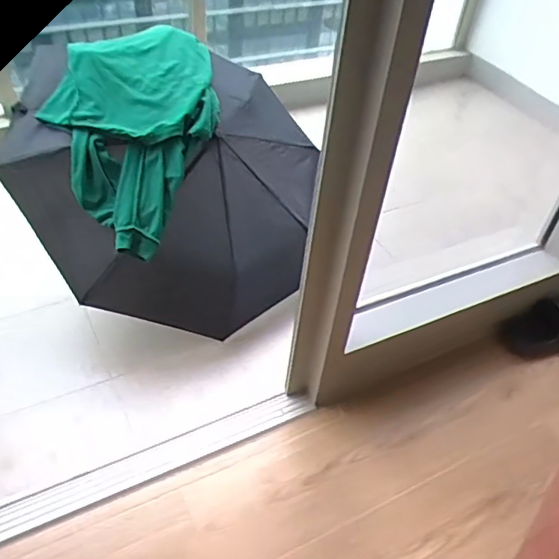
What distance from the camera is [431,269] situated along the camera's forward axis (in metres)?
1.565

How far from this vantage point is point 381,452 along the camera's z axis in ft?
4.077

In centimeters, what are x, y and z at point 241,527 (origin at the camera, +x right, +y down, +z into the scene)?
(-7.3, 48.2, 109.4)

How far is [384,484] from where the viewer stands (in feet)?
3.866

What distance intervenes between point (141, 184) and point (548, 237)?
1.034m

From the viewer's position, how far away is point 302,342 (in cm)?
125.0

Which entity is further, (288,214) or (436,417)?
(288,214)

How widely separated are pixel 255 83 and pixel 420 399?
34.88 inches

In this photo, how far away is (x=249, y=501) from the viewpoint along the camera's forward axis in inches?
44.69

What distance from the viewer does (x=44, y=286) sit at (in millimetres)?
1460

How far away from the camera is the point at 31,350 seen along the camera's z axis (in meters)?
1.279

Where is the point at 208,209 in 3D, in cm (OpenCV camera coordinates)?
(-16.5, -16.4, 131.7)

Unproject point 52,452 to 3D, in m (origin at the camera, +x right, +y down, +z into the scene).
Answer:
(-0.464, 0.354, 1.151)

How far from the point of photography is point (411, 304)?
1.339 metres

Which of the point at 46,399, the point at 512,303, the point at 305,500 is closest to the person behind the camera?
the point at 305,500

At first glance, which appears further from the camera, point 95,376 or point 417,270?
point 417,270

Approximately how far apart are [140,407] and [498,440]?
2.680 feet

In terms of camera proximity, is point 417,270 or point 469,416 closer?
point 469,416

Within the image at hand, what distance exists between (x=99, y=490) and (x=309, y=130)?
62.64 inches

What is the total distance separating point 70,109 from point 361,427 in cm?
92.5

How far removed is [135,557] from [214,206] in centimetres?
75.1

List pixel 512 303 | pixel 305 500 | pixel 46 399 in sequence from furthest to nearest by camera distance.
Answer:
pixel 512 303 → pixel 46 399 → pixel 305 500

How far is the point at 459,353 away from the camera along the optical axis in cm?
145.7
